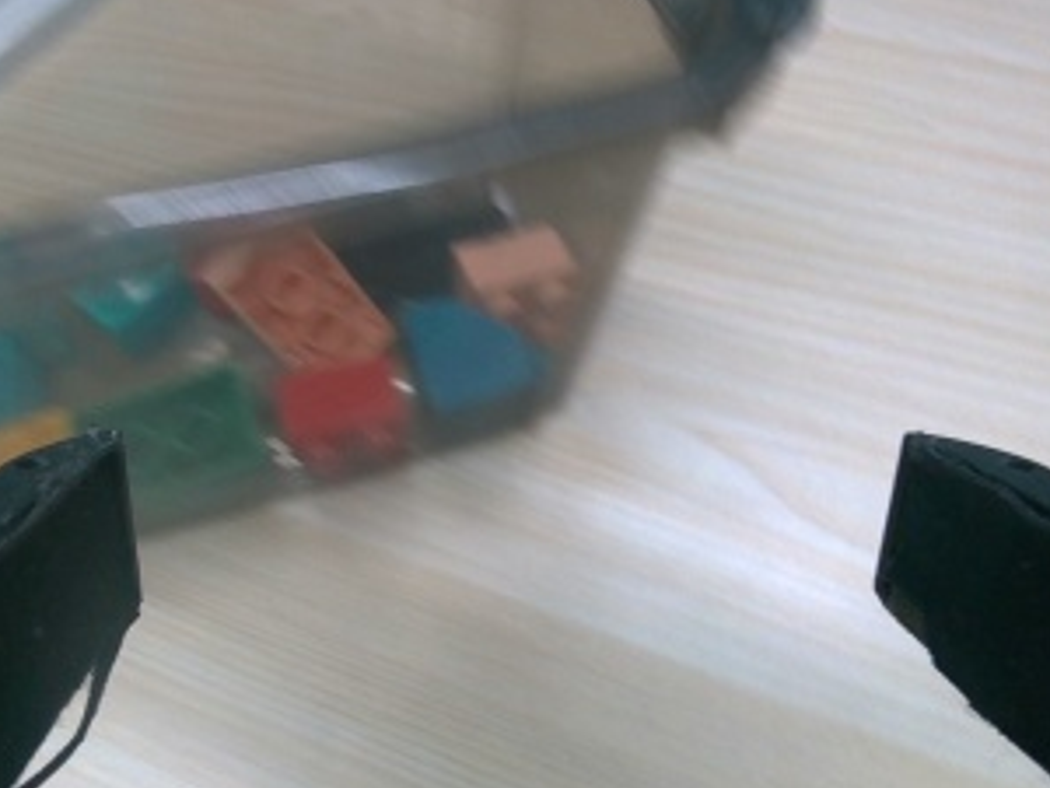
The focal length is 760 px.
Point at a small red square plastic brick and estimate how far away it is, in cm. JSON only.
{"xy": [341, 404], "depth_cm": 18.0}
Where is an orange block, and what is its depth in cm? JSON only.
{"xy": [281, 278], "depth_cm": 13.2}
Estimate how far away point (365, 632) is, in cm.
20.5
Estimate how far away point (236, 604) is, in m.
0.21
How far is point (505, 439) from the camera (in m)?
0.23
